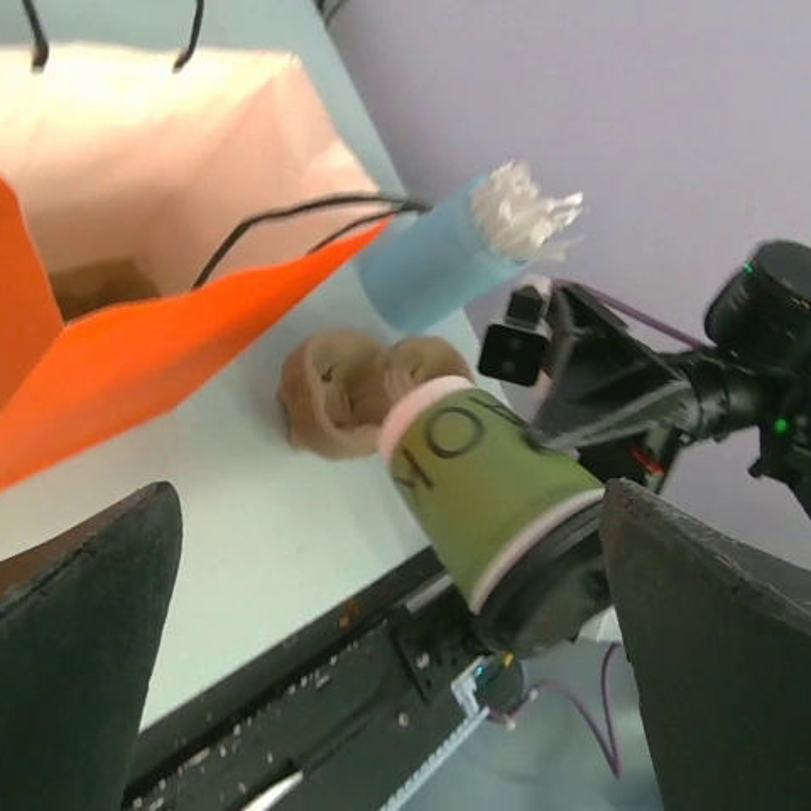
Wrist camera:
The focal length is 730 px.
remaining gripper advance to the orange paper bag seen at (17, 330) ... 0.111m
the olive-green cup from gripper fingertips ... 0.160m
L/R of the orange paper bag w.r.t. gripper ... left
